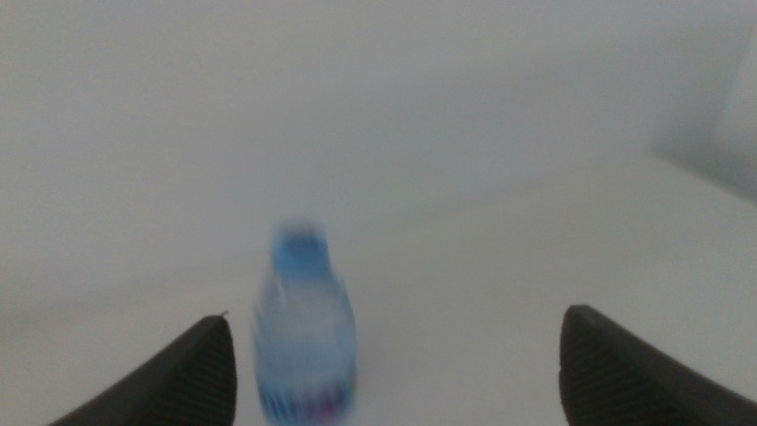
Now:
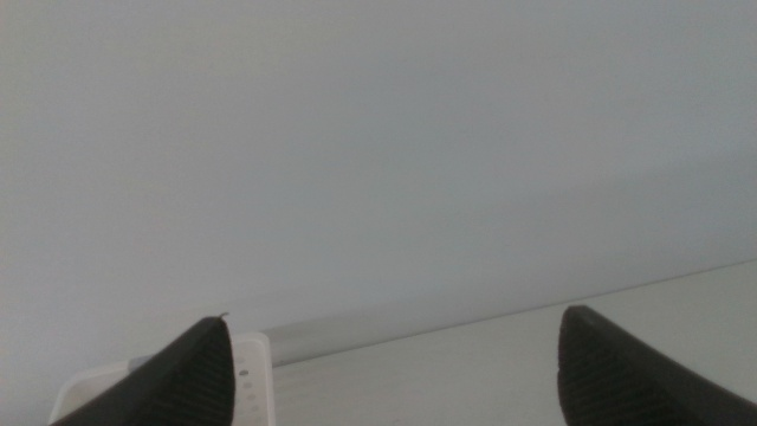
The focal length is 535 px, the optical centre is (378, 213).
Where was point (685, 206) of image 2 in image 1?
[481, 131]
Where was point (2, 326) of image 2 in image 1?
out of view
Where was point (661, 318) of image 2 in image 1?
[465, 260]
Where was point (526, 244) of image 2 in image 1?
[305, 181]
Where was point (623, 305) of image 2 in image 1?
[426, 251]
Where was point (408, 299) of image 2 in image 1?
[150, 266]
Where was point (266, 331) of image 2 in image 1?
out of view
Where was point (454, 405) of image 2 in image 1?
hidden
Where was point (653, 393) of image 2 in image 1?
on the gripper
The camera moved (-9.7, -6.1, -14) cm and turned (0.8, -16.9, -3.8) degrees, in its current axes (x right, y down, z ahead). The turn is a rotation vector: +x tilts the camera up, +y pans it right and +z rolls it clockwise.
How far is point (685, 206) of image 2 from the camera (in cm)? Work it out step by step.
Same point in image 1: (481, 131)
Lens distortion: small
Corrected for the turn = (481, 131) rotated by (-0.8, 16.9, 3.8) degrees = (665, 143)
Shift in y = 143 - 206 = -63 px
Pixels from centre = 143 - 213 = -70 px
Depth = (focal length · move down - pixels from centre · move ahead) / shift = (535 · (-6.1) - (-70) · (-14)) / (-63) = (-3263.5 - 980) / (-63) = -4243.5 / (-63) = 67.4 cm
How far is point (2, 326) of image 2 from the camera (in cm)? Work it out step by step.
Same point in image 1: out of view, so can't triangulate
Estimated depth ≈ 56.9 cm
